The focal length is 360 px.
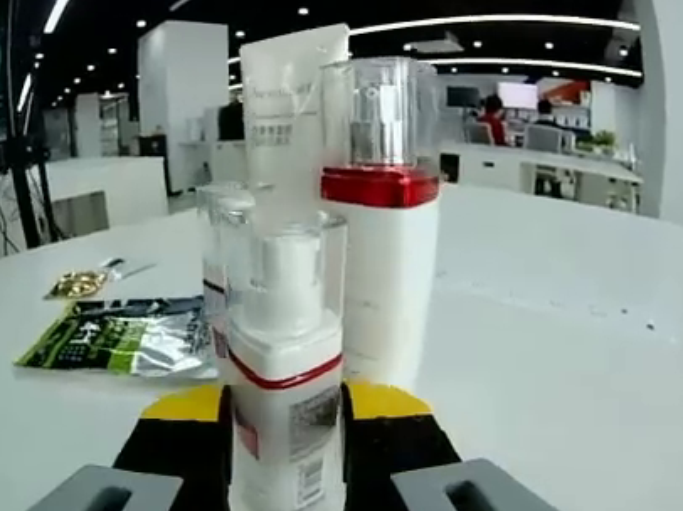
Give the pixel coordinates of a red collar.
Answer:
[381, 187]

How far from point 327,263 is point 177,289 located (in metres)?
0.26

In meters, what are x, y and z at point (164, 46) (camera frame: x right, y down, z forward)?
(-2.195, -2.693, 3.563)

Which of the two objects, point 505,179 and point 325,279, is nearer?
point 325,279

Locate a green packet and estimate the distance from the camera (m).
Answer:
[120,338], 0.217 m

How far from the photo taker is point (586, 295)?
0.949 feet

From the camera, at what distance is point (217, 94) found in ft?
13.89

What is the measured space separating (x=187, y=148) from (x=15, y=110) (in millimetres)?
3979

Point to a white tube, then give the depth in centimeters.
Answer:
[288, 105], 13.6 centimeters

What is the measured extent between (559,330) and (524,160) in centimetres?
199.5

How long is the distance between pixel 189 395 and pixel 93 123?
5991 millimetres

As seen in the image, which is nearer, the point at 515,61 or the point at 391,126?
the point at 391,126

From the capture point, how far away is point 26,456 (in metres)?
0.10

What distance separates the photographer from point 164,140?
13.082 ft

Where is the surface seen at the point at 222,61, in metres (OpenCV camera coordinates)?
(-1.558, -2.673, 4.163)

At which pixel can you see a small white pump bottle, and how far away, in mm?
[285, 397], 88 mm

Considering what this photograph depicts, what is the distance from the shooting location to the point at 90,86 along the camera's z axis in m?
4.10

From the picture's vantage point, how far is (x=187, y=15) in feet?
12.44

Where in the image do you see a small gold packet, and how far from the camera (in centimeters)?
(81, 283), 30.0 centimeters

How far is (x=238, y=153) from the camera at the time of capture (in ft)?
11.45

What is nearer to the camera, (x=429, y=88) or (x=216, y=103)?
(x=429, y=88)

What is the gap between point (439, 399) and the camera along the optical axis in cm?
18.5

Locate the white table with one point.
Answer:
(586,372)
